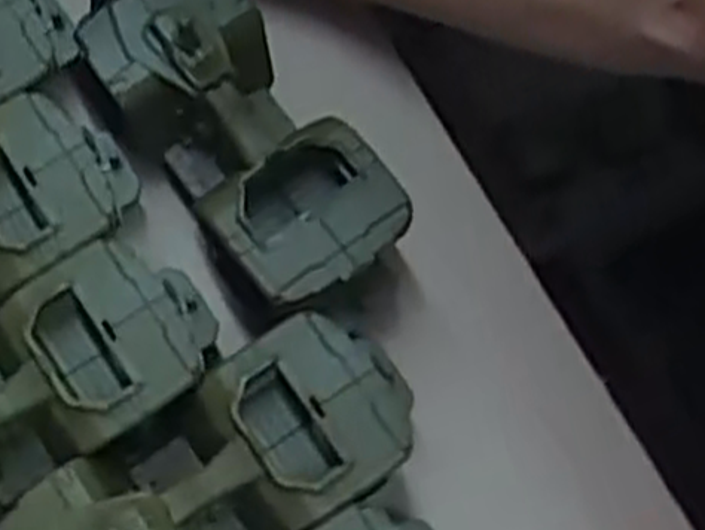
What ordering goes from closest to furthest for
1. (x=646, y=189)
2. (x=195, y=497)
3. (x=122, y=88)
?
1. (x=195, y=497)
2. (x=122, y=88)
3. (x=646, y=189)

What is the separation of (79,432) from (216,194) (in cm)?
12.8

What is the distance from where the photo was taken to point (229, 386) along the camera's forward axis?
49.8 centimetres

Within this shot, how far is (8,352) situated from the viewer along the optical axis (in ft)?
1.699

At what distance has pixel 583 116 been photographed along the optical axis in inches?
49.36

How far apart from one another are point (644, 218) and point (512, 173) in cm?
21.7

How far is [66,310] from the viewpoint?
50.8 centimetres

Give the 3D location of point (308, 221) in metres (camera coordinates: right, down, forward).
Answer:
(-0.019, -0.019, 0.520)

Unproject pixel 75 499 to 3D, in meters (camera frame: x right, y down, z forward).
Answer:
(-0.114, 0.097, 0.482)

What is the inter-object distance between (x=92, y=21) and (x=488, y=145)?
0.708 meters

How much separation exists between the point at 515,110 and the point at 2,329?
0.780 m

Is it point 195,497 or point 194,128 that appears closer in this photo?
point 195,497

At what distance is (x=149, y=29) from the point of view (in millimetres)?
524

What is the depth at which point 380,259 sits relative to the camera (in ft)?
1.726

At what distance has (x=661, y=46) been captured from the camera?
464 mm

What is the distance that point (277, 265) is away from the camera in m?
0.508

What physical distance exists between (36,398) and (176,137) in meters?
0.142

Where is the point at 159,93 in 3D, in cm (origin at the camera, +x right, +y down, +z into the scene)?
(-8.7, -7.8, 53.5)

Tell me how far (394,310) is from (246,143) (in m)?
0.103

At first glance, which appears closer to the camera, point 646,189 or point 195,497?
point 195,497

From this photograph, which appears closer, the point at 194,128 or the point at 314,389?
the point at 314,389

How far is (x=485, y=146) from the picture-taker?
1.199 meters

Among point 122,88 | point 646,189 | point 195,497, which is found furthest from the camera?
point 646,189
